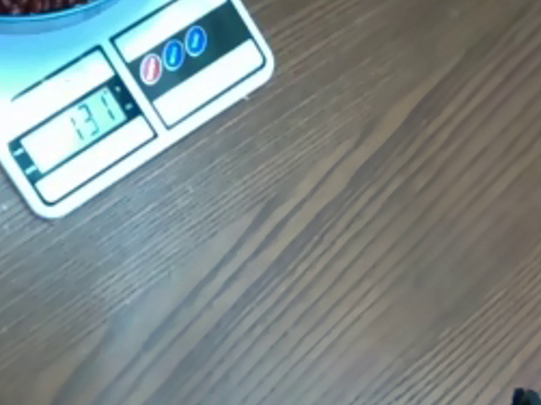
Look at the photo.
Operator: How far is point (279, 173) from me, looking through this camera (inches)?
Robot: 15.5
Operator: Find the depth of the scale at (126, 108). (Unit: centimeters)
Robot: 35.3
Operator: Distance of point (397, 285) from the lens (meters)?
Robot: 0.408
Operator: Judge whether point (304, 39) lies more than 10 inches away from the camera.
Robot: yep
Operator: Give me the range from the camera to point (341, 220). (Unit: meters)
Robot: 0.401
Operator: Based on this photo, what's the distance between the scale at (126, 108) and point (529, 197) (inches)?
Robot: 9.7
